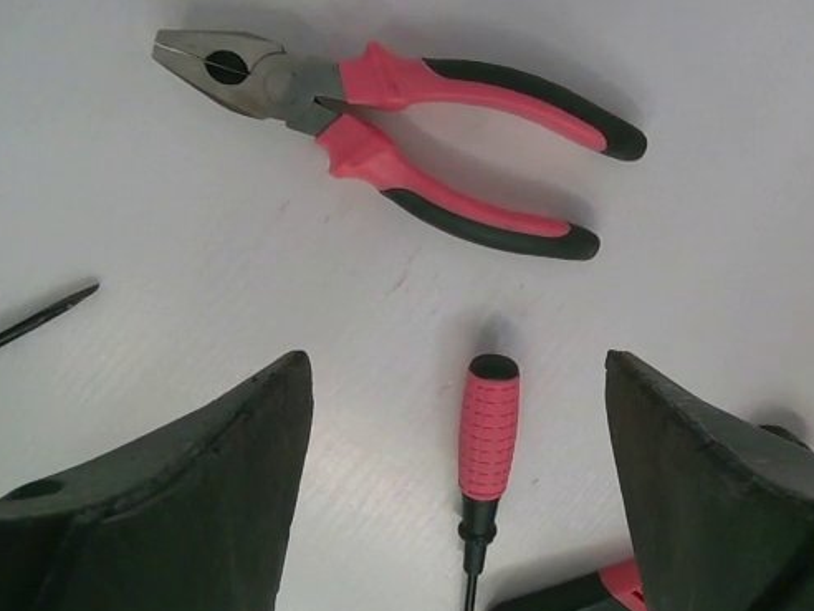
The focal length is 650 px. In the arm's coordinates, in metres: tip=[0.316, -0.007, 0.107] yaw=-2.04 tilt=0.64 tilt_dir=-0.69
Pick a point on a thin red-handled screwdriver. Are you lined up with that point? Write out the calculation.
Thin red-handled screwdriver: pixel (492, 381)
Going straight down, the gripper lands at: (418, 279)
Error right in the picture ~ 0.023 m
Error up in the picture ~ -0.035 m
Picture right, in the arm's axes = (cos(yaw), sin(yaw)) = (cos(-2.04), sin(-2.04)) = (-0.452, -0.892)
Picture up, in the arm's axes = (-sin(yaw), cos(yaw)) = (0.892, -0.452)
Move = error right * picture right + error up * picture up = 0.023 * (-0.452, -0.892) + (-0.035) * (0.892, -0.452) = (-0.042, -0.005) m
Goal = tip + move = (0.316, -0.007) + (-0.042, -0.005) = (0.274, -0.012) m
Distance to move = sqrt((-0.042)**2 + (-0.005)**2) = 0.042 m
Lined up (within 0.02 m)? 0.042 >= 0.02, so no
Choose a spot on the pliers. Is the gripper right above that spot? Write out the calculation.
Pliers: pixel (242, 70)
Going straight down, the gripper lands at: (418, 279)
Error right in the picture ~ -0.055 m
Error up in the picture ~ 0.072 m
Picture right, in the arm's axes = (cos(yaw), sin(yaw)) = (cos(-2.04), sin(-2.04)) = (-0.452, -0.892)
Picture up, in the arm's axes = (-sin(yaw), cos(yaw)) = (0.892, -0.452)
Move = error right * picture right + error up * picture up = -0.055 * (-0.452, -0.892) + 0.072 * (0.892, -0.452) = (0.089, 0.017) m
Goal = tip + move = (0.316, -0.007) + (0.089, 0.017) = (0.405, 0.010) m
Distance to move = sqrt(0.089**2 + 0.017**2) = 0.091 m
Lined up (within 0.02 m)? 0.091 >= 0.02, so no
